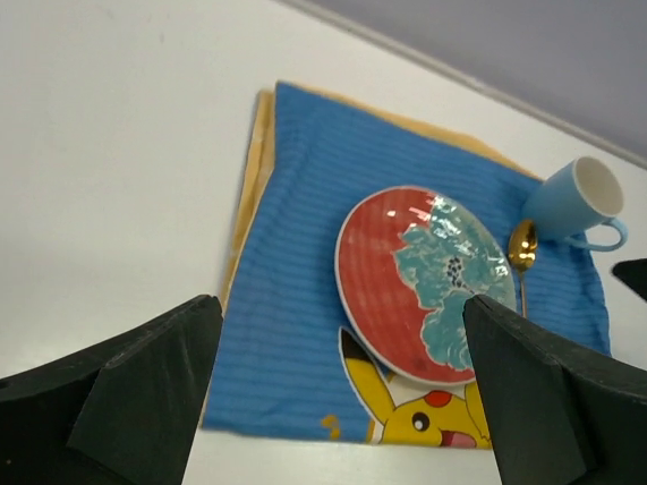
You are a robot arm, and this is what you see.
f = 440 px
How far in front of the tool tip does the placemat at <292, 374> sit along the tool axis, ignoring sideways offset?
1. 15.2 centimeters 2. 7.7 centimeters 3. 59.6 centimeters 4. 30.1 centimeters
2. 7.7 centimeters
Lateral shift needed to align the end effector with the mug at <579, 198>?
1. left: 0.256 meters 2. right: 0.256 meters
2. right: 0.256 meters
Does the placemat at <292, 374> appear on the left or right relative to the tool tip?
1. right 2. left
2. left
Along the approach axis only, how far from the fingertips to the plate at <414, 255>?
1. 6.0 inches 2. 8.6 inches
2. 8.6 inches
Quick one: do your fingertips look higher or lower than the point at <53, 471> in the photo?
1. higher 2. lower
1. higher
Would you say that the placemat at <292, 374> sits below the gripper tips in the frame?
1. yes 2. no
1. yes
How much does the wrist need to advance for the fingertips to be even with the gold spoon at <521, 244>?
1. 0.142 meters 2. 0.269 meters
2. 0.269 meters
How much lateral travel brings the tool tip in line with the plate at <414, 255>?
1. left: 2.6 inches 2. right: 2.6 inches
2. right: 2.6 inches
